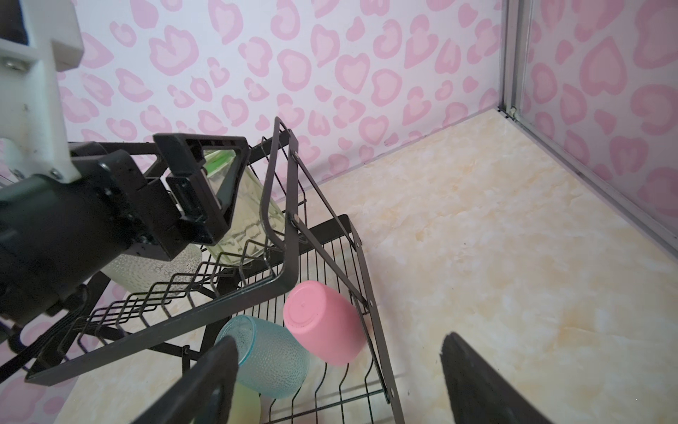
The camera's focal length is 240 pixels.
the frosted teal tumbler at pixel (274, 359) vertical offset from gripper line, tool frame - 7 inches down
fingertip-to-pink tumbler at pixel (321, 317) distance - 7 inches
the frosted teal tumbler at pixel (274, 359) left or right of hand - left
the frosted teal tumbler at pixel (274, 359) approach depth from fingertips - 5 inches
